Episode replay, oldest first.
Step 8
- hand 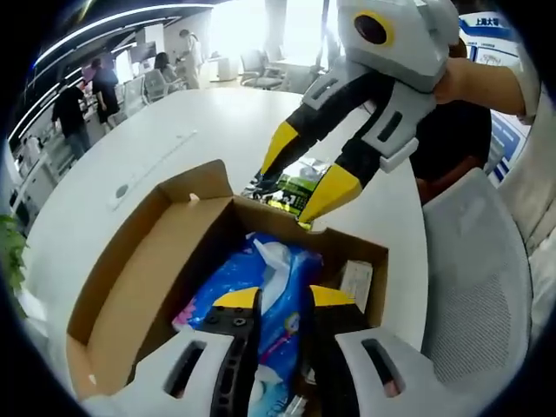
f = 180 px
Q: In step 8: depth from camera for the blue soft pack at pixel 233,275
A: 15 cm
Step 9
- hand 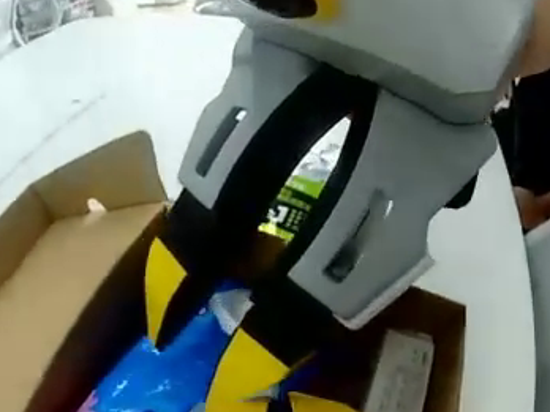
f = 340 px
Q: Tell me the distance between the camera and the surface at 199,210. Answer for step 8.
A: 18 cm
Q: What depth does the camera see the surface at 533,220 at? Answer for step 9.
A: 60 cm
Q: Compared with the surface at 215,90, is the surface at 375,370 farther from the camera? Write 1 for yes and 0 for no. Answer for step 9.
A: 0
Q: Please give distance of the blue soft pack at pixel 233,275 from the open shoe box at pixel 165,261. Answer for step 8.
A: 7 cm
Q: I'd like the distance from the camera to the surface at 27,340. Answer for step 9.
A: 11 cm
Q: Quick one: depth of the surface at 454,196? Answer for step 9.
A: 8 cm
